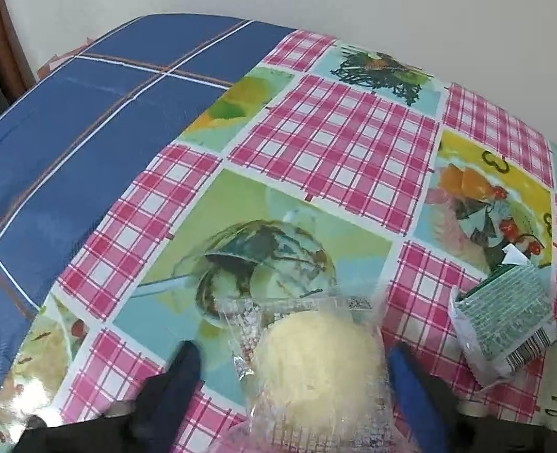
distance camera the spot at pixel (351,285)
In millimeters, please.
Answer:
160 millimetres
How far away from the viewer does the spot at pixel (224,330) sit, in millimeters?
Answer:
146 millimetres
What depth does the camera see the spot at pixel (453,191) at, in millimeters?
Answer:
192 millimetres
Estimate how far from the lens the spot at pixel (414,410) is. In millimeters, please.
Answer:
74 millimetres
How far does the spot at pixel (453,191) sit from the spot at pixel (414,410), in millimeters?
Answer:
163 millimetres
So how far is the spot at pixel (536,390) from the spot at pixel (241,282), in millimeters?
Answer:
191 millimetres
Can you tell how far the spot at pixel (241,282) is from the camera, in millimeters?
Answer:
160 millimetres
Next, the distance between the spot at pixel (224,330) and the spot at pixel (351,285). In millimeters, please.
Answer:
69 millimetres
